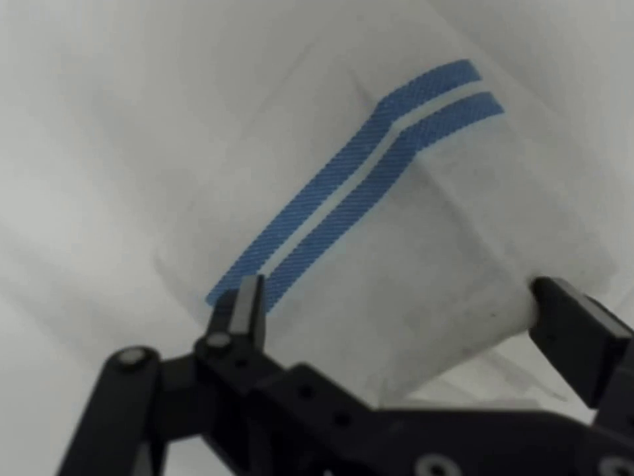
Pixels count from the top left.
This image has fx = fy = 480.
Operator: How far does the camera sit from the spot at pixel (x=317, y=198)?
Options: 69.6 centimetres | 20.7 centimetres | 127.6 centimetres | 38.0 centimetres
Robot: 20.7 centimetres
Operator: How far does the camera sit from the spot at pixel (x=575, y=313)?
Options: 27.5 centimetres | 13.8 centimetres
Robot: 13.8 centimetres
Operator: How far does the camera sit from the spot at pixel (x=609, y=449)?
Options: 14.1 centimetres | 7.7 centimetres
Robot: 7.7 centimetres
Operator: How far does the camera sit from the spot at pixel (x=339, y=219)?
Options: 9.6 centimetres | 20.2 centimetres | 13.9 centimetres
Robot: 20.2 centimetres
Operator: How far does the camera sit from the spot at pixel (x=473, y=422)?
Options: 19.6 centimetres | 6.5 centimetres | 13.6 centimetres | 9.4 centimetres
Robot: 9.4 centimetres
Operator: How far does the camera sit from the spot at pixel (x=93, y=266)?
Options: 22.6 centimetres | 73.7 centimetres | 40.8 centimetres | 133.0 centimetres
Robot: 22.6 centimetres
